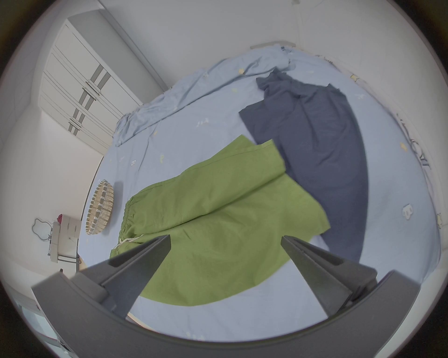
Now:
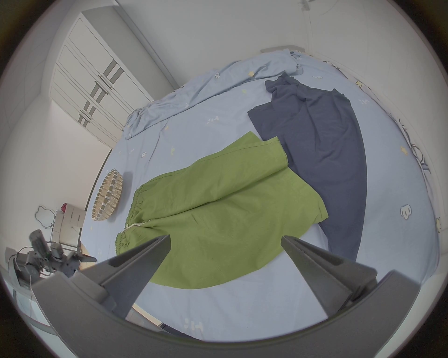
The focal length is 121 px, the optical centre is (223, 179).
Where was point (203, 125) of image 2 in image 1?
[192, 129]
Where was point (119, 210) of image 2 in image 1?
[112, 222]
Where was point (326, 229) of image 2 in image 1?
[327, 239]
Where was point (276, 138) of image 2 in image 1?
[270, 141]
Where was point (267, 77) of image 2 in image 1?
[258, 74]
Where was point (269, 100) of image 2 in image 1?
[262, 98]
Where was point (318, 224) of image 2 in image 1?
[320, 235]
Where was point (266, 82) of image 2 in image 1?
[257, 79]
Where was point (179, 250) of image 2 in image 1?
[174, 267]
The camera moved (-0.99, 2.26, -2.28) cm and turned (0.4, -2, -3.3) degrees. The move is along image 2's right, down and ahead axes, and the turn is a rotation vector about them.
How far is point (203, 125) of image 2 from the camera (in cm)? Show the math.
Match in image 1: (192, 129)
Lens distortion: small
With the camera's turn undone = (192, 129) rotated by (-0.4, 2, 3.3) degrees = (199, 129)
Parallax in x = 199 − 203 = -4 px, too small to triangulate
Depth by eye ≈ 45.4 cm
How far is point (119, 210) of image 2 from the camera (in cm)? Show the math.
Match in image 1: (112, 222)
Lens distortion: too large to triangulate
Depth by eye ≈ 42.9 cm
